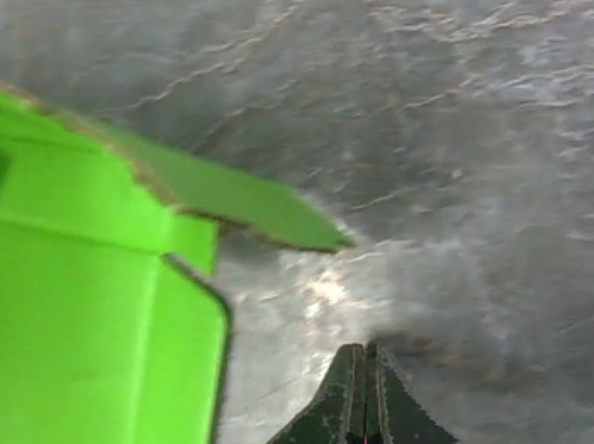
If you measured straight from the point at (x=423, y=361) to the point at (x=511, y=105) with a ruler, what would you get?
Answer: 6.0cm
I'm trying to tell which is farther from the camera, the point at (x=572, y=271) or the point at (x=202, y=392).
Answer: the point at (x=202, y=392)
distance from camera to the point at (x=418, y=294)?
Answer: 14.8cm
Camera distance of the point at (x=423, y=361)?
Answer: 14.7cm
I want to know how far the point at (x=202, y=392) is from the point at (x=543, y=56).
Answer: 11.2cm
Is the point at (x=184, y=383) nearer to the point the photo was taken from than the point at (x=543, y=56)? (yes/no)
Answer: no
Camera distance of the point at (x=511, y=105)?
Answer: 14.3cm
